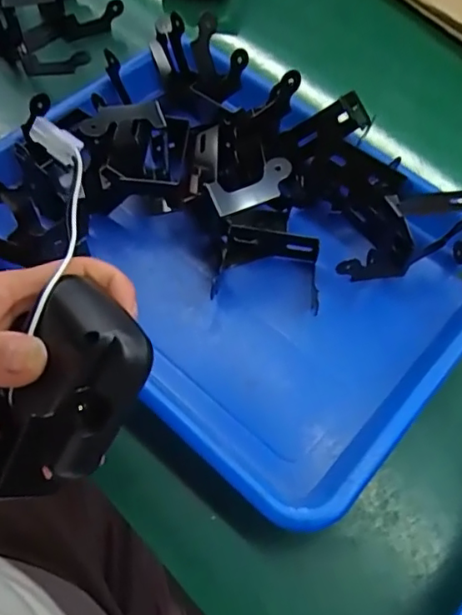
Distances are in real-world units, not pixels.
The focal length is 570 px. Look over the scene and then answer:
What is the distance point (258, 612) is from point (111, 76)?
37.7cm

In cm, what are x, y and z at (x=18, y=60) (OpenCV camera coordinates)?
(-18.1, -21.2, 49.4)

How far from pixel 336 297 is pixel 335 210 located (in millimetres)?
72

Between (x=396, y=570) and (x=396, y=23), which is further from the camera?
(x=396, y=23)

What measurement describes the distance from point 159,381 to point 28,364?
131 millimetres

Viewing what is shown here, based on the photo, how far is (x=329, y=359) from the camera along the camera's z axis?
1.175 feet

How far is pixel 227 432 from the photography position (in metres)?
0.327

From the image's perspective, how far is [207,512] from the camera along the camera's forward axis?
31.1cm

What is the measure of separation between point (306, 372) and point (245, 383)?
0.039 metres

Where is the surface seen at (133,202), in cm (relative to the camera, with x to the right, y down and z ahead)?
(-6.9, -7.4, 40.6)

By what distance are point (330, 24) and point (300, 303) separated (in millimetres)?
332

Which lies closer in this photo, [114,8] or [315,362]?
[315,362]

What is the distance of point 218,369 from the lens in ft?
1.148

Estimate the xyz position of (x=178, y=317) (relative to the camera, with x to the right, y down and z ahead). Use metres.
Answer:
(-0.033, 0.006, 0.367)

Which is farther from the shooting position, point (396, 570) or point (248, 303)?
point (248, 303)

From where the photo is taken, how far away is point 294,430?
1.093 ft

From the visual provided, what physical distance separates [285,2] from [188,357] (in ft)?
1.334

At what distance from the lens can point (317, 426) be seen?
13.21 inches

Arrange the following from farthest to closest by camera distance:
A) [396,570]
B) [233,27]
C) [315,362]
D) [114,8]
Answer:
1. [233,27]
2. [114,8]
3. [315,362]
4. [396,570]

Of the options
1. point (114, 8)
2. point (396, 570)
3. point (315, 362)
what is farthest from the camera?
point (114, 8)

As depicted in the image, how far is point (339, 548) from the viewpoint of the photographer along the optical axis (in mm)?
301

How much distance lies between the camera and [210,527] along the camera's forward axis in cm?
30.8

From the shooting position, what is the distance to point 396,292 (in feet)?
1.251
